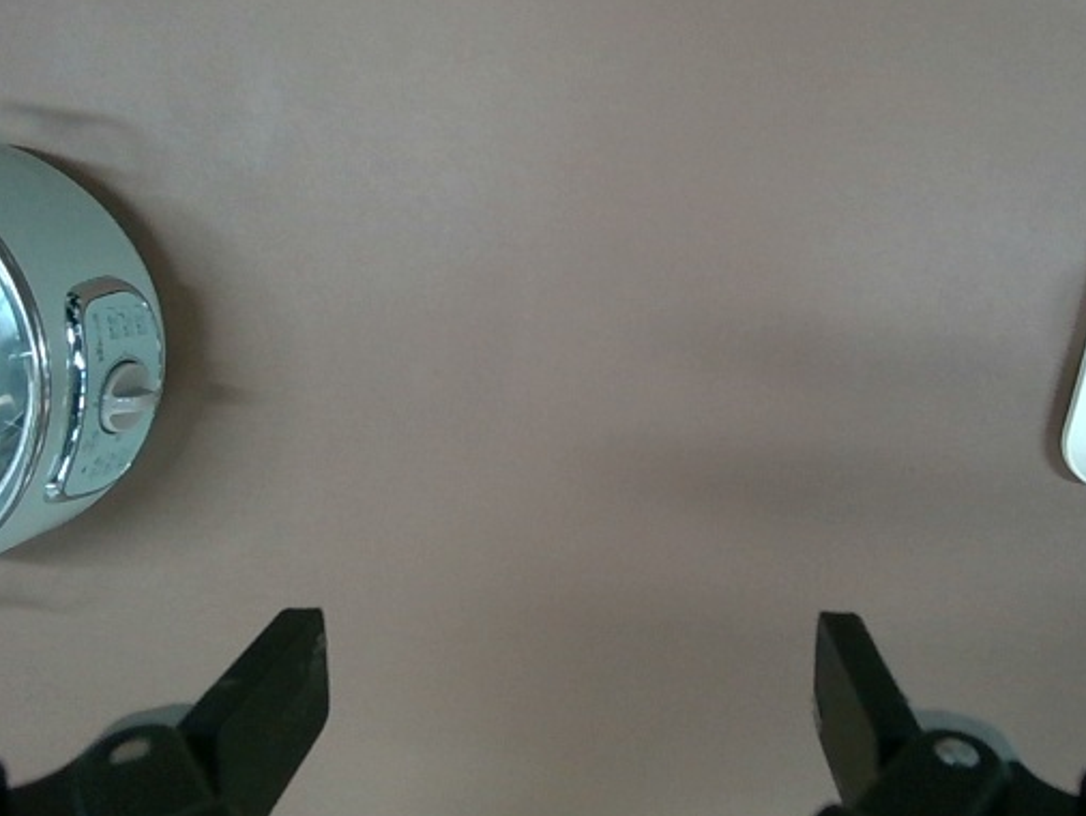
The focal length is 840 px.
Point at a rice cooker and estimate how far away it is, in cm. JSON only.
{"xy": [46, 323], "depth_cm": 40.5}
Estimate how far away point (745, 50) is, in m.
0.536
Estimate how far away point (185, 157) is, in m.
0.522
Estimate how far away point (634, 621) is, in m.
0.574
